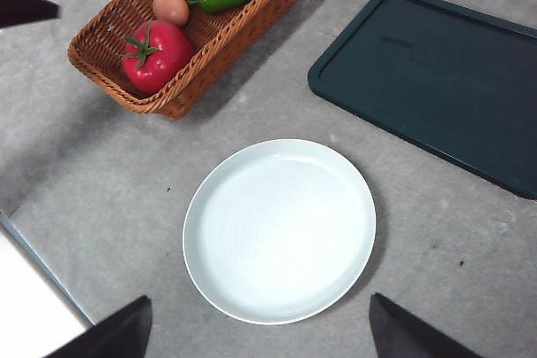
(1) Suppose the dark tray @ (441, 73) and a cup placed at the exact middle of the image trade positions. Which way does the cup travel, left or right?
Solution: right
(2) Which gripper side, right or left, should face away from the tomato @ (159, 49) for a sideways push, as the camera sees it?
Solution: right
